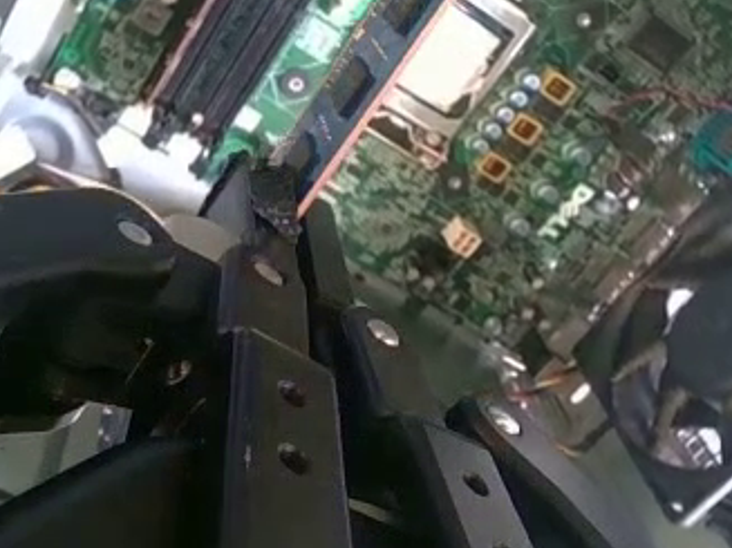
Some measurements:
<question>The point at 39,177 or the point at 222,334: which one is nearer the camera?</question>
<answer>point at 222,334</answer>
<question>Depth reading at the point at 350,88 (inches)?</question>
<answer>6.4</answer>
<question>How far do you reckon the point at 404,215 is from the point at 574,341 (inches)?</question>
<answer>3.3</answer>
